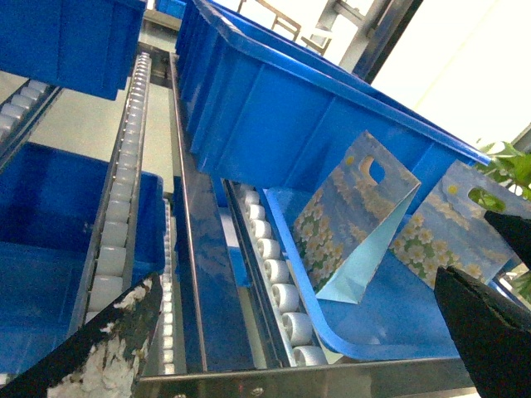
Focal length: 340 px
the flowered bag at pixel column 345, row 228 sideways distance from gripper (mm; use signs: + is right) ... 67
fingertips to the blue tray at pixel column 277, row 114 (mm) ... 334
depth to the flowered bag at pixel column 345, row 228 (mm) ... 343
